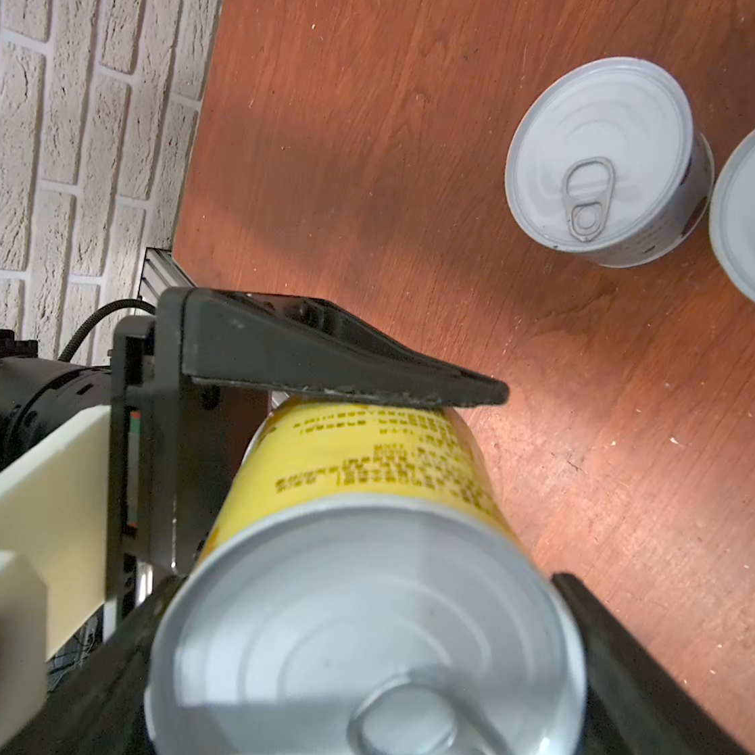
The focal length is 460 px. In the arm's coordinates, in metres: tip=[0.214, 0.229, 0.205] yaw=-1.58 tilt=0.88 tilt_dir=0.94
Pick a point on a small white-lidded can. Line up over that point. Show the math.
Small white-lidded can: pixel (612, 157)
Going straight down, the gripper lands at: (361, 601)
Offset right in the picture ≈ 0.008 m
Offset up in the picture ≈ 0.122 m
Picture right, in the arm's axes = (cos(yaw), sin(yaw)) = (cos(-1.58), sin(-1.58)) = (-0.009, -1.000)
Picture up, in the arm's axes = (-sin(yaw), cos(yaw)) = (1.000, -0.009)
Move = offset right * picture right + offset up * picture up = 0.008 * (-0.009, -1.000) + 0.122 * (1.000, -0.009) = (0.122, -0.009) m
New position = tip + move = (0.214, 0.229) + (0.122, -0.009) = (0.336, 0.220) m
Distance to move = sqrt(0.122^2 + (-0.009)^2) = 0.122 m
Already lined up (within 0.02 m)? 0.122 >= 0.02, so no
